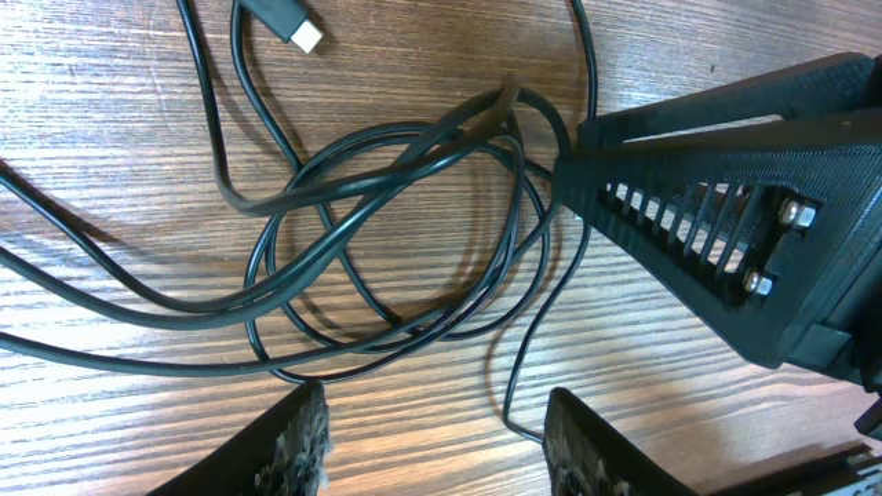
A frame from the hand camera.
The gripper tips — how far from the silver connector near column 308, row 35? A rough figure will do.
~114mm
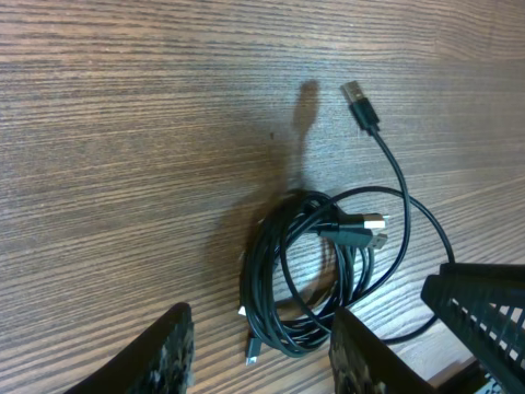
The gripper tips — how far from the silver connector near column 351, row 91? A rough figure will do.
~181mm
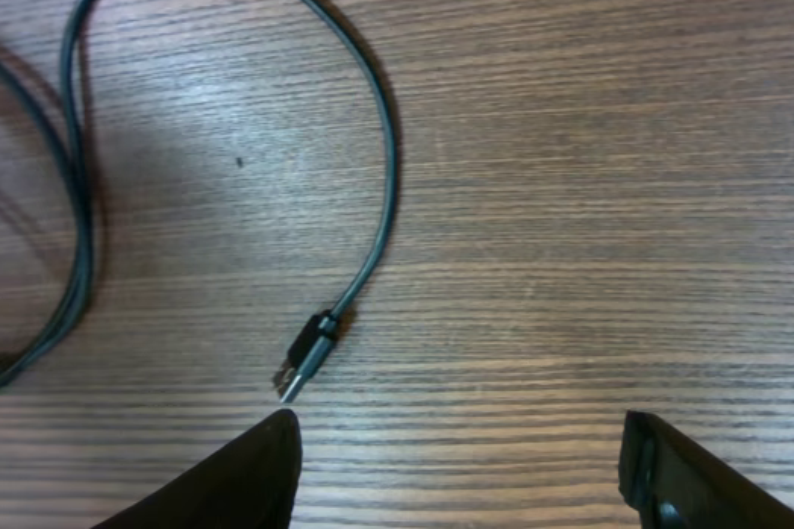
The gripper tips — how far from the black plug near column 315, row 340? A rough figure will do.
~92mm
